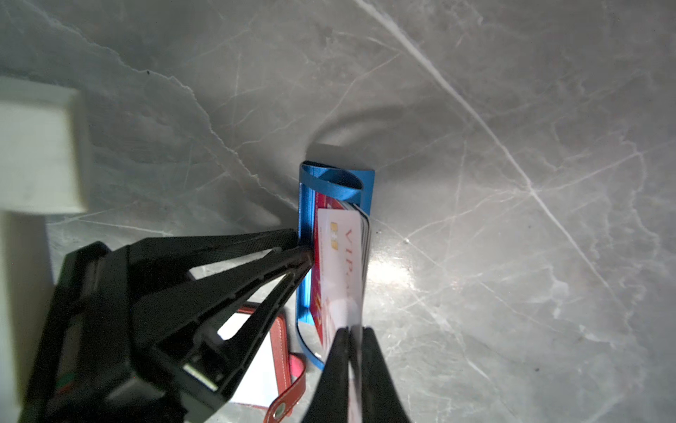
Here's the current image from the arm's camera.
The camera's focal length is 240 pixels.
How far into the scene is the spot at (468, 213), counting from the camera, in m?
I'd estimate 0.142 metres.
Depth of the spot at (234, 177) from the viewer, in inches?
Somewhere near 6.3 inches.
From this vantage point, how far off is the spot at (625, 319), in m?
0.147 metres or so.
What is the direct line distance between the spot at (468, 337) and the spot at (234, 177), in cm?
Straight line: 19.3 centimetres.
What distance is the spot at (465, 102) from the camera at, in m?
Estimated at 0.126 metres.
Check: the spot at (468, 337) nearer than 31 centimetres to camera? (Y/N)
Y
